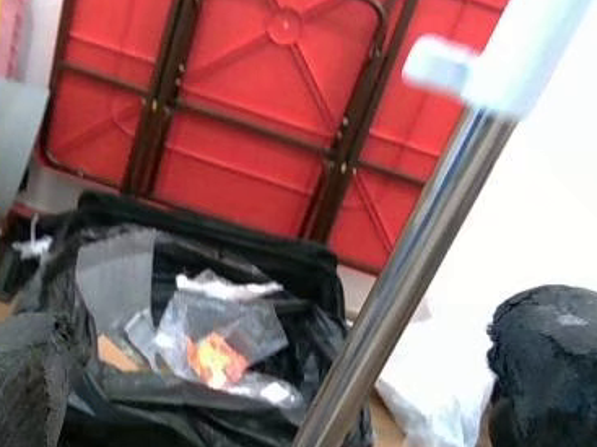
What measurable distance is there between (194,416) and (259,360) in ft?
0.784

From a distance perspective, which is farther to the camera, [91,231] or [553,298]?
[91,231]

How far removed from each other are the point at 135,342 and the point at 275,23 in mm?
639

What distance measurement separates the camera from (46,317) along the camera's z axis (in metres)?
0.090

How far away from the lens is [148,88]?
4.187 feet

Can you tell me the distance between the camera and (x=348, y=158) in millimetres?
1279

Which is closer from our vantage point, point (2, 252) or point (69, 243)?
point (69, 243)

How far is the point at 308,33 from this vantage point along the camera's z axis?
4.067 feet

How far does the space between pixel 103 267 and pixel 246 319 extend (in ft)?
0.752

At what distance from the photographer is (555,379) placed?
8.6cm

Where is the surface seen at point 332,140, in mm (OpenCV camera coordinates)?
(63, -161, 1305)

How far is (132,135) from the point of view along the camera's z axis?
131.4cm

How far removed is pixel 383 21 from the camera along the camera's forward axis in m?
1.206

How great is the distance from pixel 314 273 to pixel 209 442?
40.6 centimetres

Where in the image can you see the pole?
(391, 309)

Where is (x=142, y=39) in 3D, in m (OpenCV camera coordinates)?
(-0.299, -0.352, 1.249)

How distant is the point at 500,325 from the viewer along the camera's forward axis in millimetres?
100

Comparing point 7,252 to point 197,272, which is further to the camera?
point 7,252
